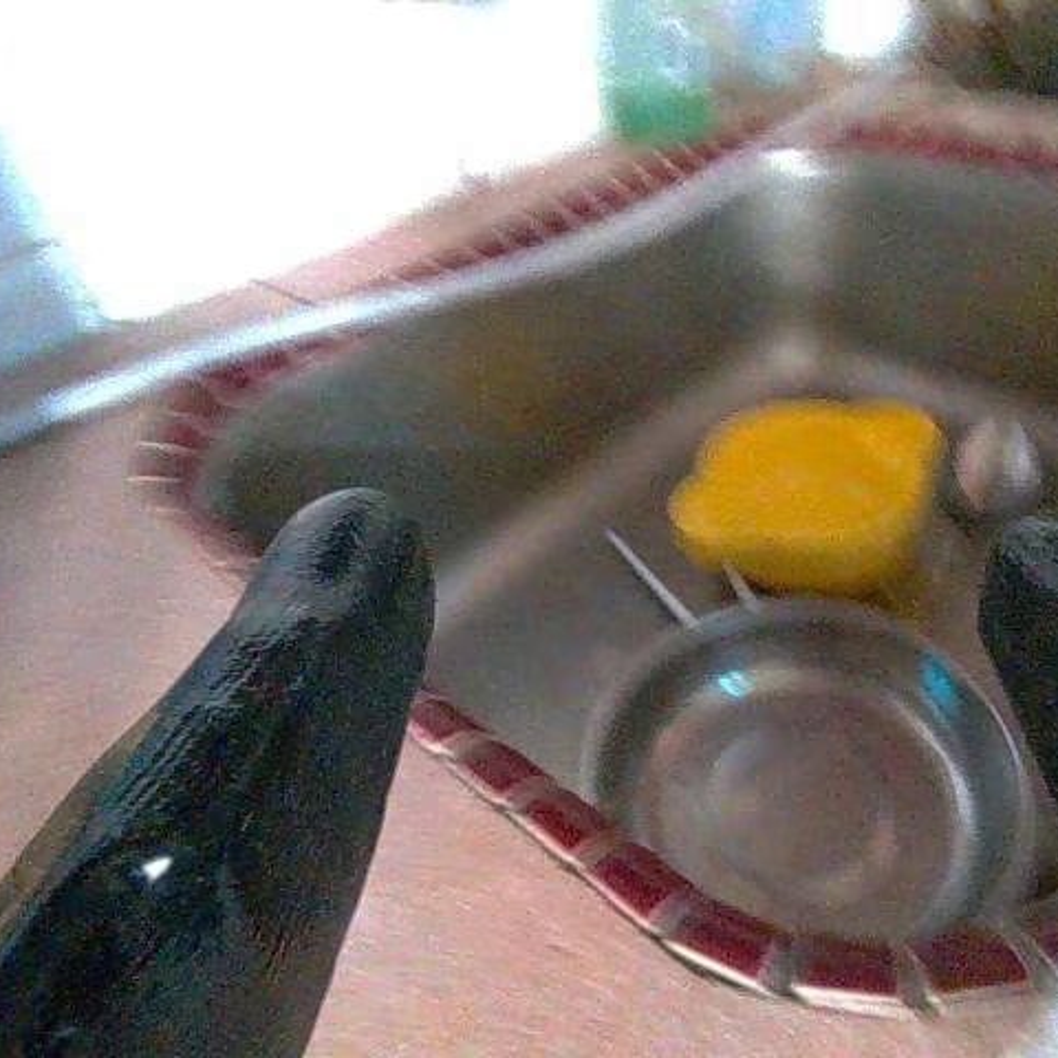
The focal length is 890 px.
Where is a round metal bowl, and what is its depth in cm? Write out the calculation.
Pixel: (805, 759)
Endpoints: (656, 650), (999, 905)
Size in pixels = √((999 - 656)² + (905 - 650)²) = 427 px
Real size ≈ 15.6 cm
Distance from the camera = focal length · real size / size in pixels = 890 · 15.6 / 427 = 32.5 cm
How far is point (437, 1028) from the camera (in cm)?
14.1
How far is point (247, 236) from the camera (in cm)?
38.5
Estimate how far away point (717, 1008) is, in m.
0.140
